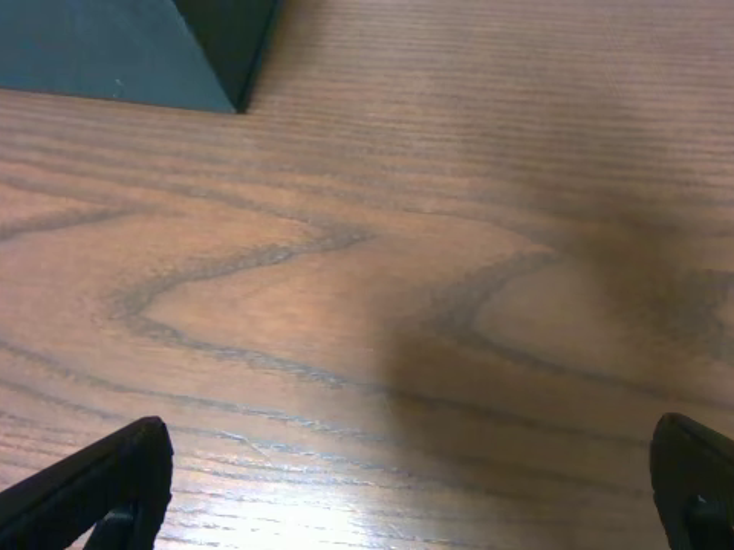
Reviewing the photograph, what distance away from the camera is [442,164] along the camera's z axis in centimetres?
22.3

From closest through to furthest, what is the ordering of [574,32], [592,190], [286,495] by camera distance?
[286,495] < [592,190] < [574,32]

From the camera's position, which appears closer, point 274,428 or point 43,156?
point 274,428

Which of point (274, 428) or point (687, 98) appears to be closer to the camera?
point (274, 428)

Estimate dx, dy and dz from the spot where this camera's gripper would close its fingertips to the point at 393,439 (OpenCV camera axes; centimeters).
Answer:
(0.3, 2.8, 9.3)

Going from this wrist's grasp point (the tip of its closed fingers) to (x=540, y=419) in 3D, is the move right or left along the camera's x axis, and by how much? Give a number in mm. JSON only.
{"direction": "right", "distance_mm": 59}

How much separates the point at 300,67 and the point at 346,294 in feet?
0.40

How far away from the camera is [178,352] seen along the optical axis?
8.29 inches

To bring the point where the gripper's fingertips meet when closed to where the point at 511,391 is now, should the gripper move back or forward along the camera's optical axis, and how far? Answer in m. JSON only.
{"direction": "forward", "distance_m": 0.093}

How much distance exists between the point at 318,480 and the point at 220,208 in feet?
0.41

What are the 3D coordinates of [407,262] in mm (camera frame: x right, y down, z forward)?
(18, -5, 210)

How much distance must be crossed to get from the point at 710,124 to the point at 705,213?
4.6cm

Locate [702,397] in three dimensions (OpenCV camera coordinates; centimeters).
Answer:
(12.7, 4.7, 17.7)

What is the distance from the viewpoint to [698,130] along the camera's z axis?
0.698 ft

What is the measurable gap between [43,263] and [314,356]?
5.25 inches

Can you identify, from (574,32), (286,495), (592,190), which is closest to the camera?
(286,495)

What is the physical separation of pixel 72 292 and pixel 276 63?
145mm

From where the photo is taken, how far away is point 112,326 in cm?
21.8

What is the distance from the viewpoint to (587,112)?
0.22 metres

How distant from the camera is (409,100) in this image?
23.7 centimetres

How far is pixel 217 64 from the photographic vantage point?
21.8 cm

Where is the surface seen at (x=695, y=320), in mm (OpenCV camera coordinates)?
(130, 18, 187)

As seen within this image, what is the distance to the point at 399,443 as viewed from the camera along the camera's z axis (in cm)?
18.7

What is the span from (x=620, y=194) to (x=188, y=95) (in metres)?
0.20

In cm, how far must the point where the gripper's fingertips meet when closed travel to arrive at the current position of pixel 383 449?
9.8

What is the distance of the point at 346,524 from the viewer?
0.593 feet

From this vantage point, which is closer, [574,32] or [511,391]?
[511,391]
